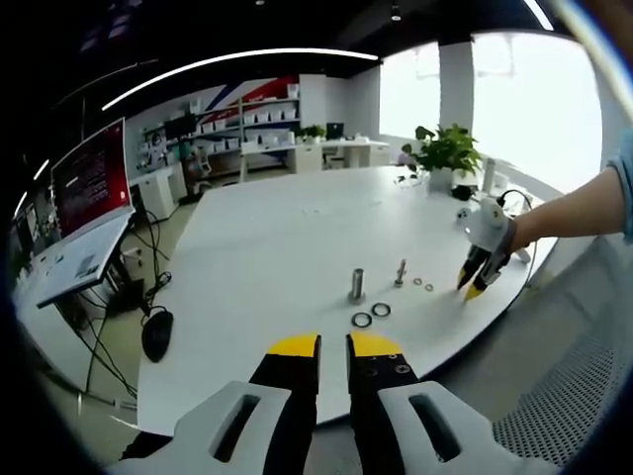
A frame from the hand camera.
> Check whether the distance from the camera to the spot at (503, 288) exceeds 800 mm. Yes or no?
no
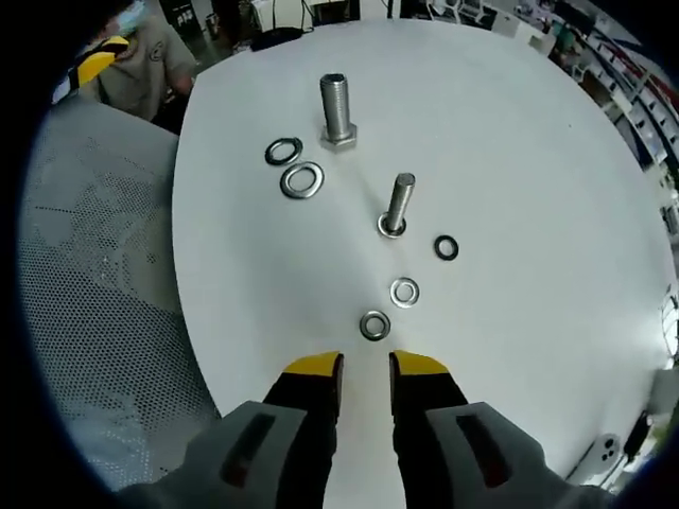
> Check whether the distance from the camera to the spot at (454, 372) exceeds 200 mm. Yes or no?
no
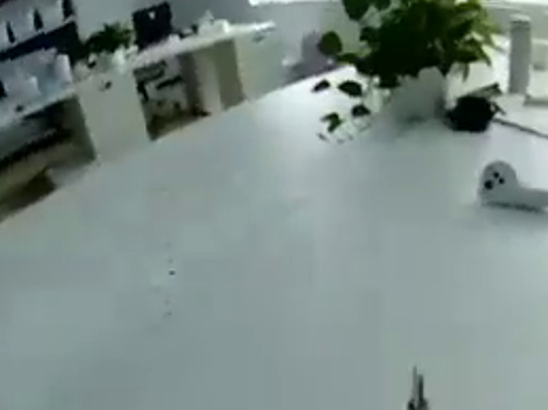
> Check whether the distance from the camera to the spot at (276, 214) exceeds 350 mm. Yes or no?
yes
